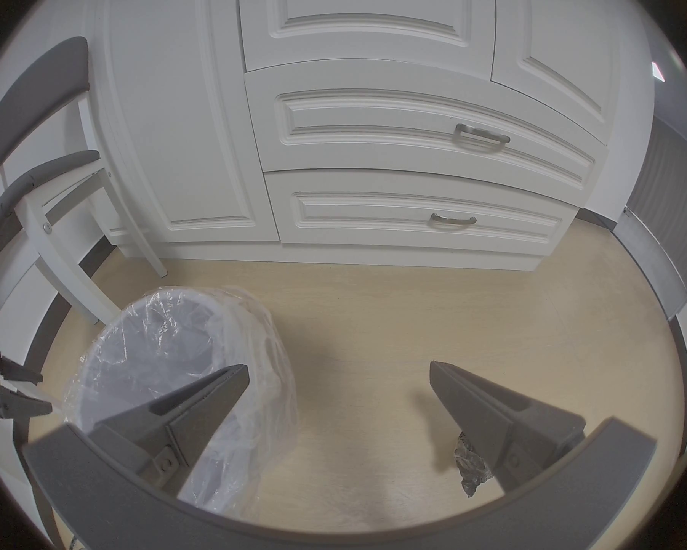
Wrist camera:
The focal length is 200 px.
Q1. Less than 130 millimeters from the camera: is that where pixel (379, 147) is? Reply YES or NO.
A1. NO.

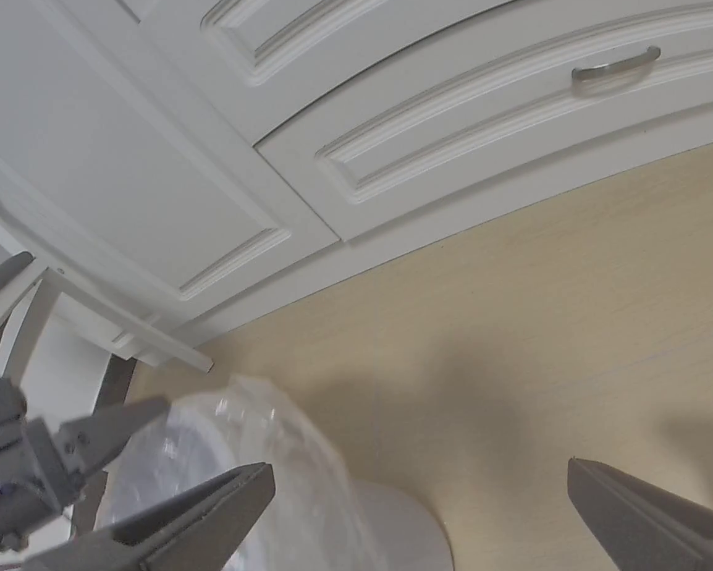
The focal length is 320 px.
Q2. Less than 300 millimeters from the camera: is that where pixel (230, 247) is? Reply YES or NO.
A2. NO.

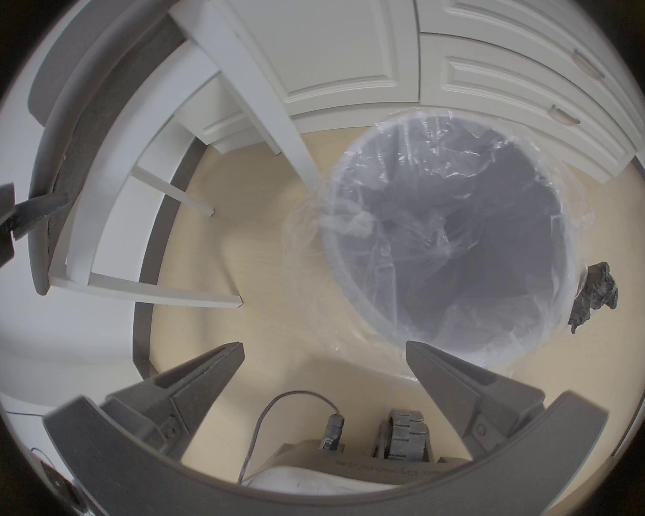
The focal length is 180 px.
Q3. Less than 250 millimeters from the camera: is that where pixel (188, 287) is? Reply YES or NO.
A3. NO.

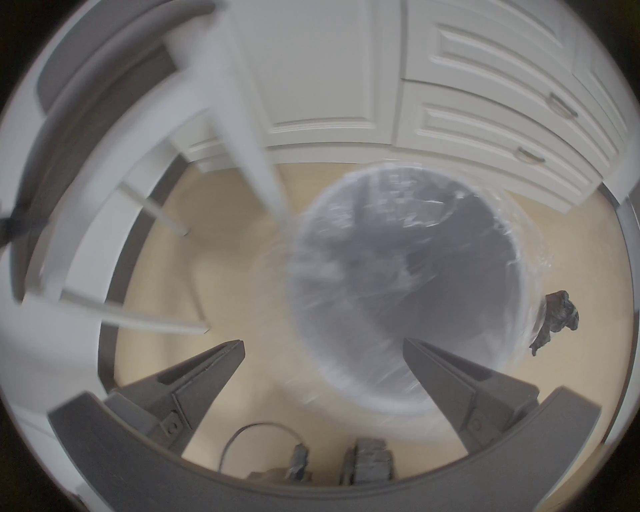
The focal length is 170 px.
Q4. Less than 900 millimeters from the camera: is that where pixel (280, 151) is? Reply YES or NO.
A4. YES.

